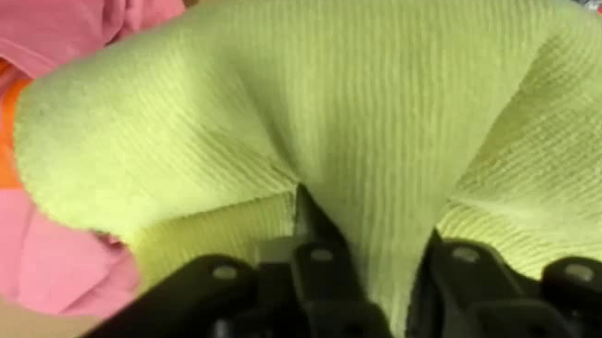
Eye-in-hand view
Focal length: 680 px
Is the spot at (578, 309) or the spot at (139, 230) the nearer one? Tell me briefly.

The spot at (578, 309) is in front.

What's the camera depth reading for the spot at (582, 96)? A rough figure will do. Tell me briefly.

Somewhere near 16 centimeters.

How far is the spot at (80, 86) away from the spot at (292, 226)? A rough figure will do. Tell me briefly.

Straight line: 6 centimeters.

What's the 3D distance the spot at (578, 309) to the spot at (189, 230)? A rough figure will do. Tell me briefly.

I get 9 centimeters.

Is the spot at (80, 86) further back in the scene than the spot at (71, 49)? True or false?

false

